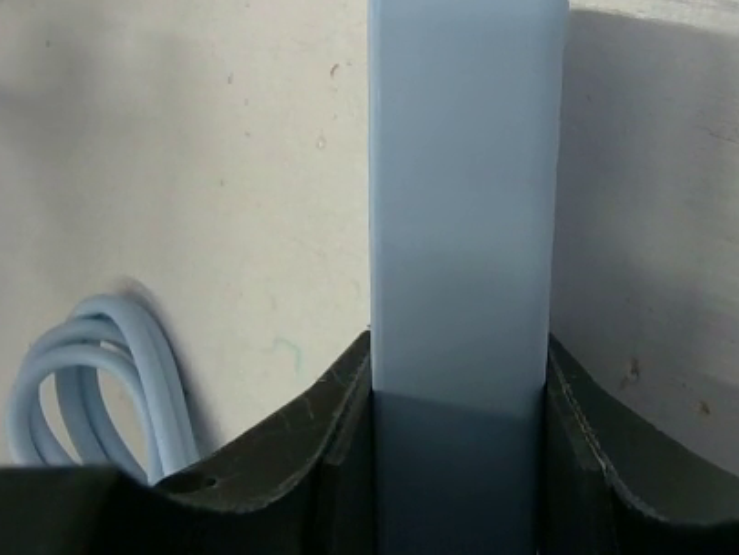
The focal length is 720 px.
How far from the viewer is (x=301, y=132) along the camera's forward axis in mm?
191

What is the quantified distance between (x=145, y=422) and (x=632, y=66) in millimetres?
197

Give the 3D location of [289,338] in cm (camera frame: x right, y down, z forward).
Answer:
(-2.2, 1.7, 21.1)

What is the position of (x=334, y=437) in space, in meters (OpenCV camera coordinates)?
(-0.004, 0.020, 0.091)

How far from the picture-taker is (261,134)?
7.99 inches

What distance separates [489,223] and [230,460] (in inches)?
1.79

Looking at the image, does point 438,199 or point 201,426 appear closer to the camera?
point 438,199

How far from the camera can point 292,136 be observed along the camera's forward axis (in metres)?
0.194

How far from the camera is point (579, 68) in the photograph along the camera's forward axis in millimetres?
130

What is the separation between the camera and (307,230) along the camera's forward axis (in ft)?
0.644

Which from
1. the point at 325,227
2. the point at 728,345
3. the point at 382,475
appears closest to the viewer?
the point at 382,475

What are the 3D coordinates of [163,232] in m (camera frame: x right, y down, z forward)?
(-0.068, -0.015, 0.250)

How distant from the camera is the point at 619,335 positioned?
13.4 centimetres

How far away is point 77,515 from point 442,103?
0.073 meters

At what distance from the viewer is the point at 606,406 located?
0.098m

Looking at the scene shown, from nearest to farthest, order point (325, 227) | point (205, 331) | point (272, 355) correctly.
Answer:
point (325, 227) → point (272, 355) → point (205, 331)

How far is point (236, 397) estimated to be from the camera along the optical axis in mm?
236

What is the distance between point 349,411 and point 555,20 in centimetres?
5.9

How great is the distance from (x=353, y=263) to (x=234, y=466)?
0.110m

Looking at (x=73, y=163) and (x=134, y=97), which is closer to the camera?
(x=134, y=97)

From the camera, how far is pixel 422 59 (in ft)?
0.308

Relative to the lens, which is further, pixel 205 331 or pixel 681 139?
pixel 205 331

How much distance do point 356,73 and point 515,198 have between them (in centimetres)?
8.8
